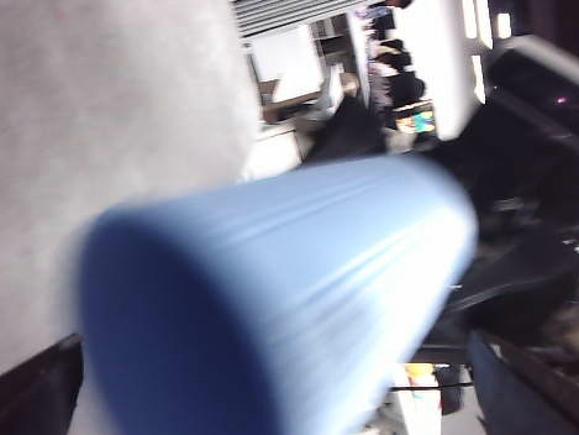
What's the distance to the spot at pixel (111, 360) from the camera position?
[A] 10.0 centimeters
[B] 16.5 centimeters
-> A
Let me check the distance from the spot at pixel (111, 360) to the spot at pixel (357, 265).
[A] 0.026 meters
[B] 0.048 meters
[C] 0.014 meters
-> B
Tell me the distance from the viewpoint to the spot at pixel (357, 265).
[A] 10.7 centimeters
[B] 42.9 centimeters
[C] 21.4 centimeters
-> A
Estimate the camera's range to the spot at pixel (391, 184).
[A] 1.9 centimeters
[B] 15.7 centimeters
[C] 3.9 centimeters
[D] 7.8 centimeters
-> B
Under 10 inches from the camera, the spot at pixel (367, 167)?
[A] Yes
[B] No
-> A
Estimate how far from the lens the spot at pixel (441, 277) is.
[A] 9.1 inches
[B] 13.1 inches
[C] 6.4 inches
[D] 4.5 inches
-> C
